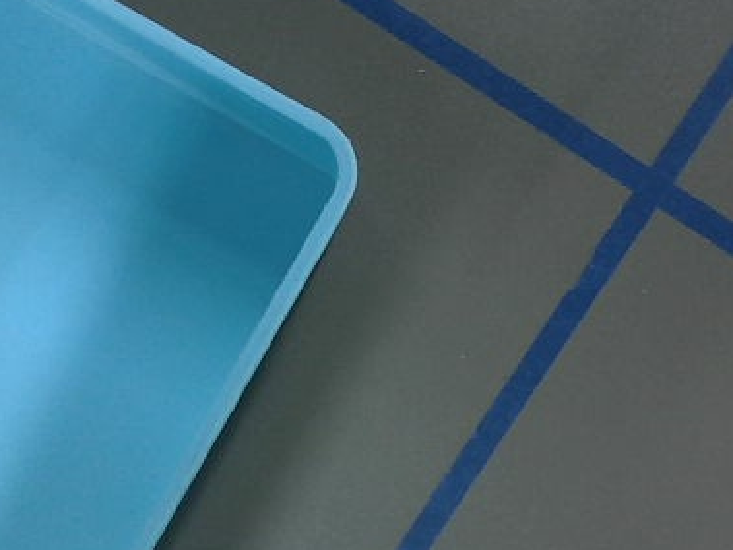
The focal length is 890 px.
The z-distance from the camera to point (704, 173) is 31.6 centimetres.
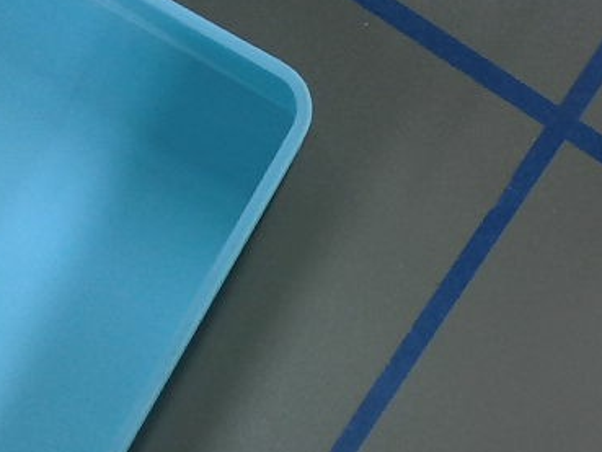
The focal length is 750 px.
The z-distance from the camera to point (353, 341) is 32.7 centimetres.
